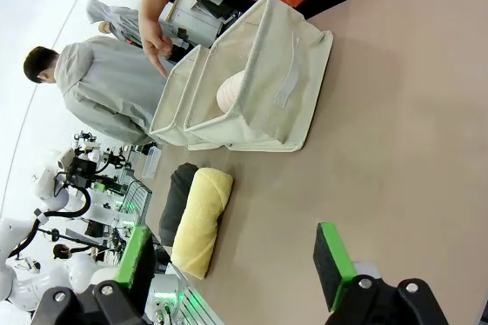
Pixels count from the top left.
[INFO] the yellow towel tip-to-tip length: 21 cm
